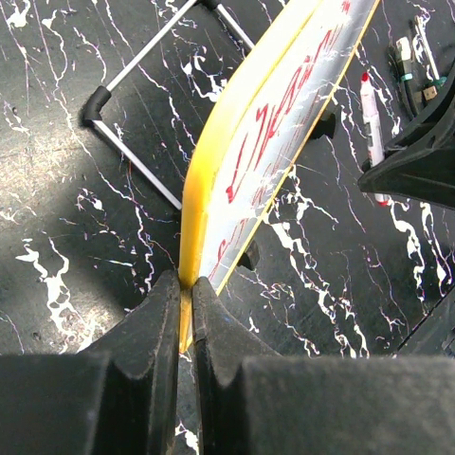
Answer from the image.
<question>need to line the fingers up with the marker at pixel [378, 147], which way, left or right?</question>
<answer>right</answer>
<question>Still short of the marker at pixel [378, 147] after the jaws advance 8 cm straight ahead? True or false?</question>
<answer>true</answer>
